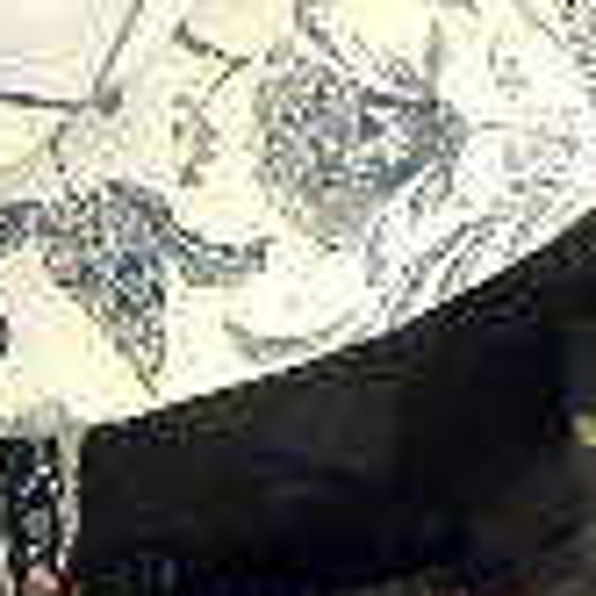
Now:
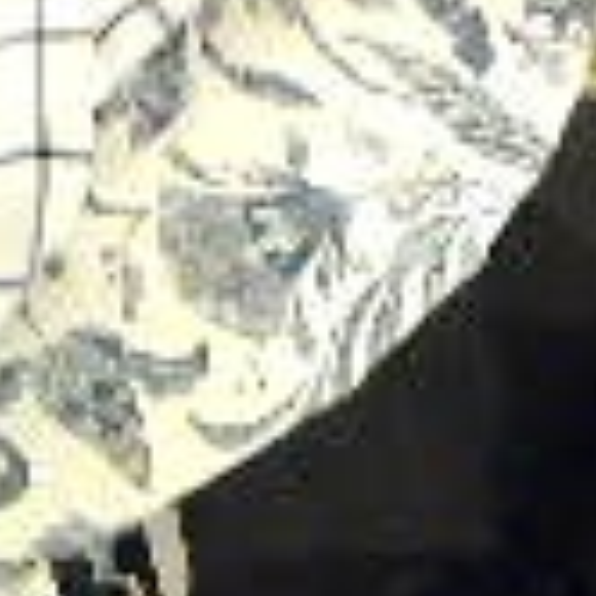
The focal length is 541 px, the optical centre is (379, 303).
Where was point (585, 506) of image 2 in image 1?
[475, 455]
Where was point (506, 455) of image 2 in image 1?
[419, 389]
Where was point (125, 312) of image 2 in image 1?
[184, 176]
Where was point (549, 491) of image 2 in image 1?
[447, 433]
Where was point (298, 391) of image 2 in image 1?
[349, 317]
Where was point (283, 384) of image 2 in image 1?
[337, 305]
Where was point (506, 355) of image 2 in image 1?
hidden
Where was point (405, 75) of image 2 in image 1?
[566, 18]
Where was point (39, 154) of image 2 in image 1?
out of view
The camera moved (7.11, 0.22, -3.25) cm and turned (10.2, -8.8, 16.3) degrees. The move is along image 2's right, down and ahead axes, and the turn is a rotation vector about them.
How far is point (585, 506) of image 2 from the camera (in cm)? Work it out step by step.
Match in image 1: (475, 455)
Lens distortion: too large to triangulate
Estimated depth ≈ 130.5 cm
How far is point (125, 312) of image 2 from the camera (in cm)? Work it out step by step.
Match in image 1: (184, 176)
Lens distortion: too large to triangulate
Estimated depth ≈ 24.1 cm
